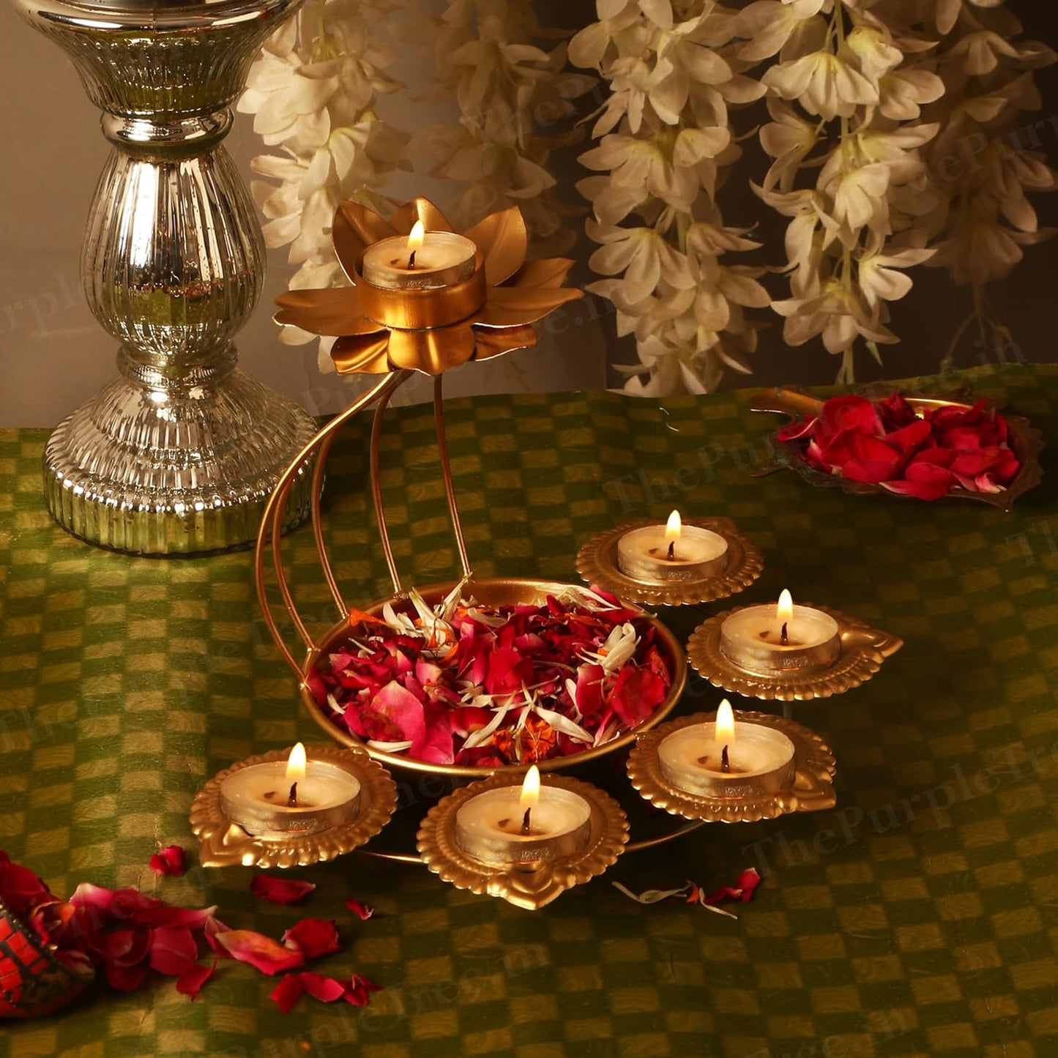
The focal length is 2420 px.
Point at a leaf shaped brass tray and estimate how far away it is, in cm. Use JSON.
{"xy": [812, 475], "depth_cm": 88.5}
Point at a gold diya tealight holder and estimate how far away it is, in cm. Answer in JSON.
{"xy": [734, 786], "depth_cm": 67.8}
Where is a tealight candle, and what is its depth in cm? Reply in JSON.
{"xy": [523, 823], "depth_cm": 66.9}
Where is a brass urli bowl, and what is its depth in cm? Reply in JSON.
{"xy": [497, 597], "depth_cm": 80.2}
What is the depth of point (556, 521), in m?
0.890
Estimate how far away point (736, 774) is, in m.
0.681
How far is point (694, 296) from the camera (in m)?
0.955
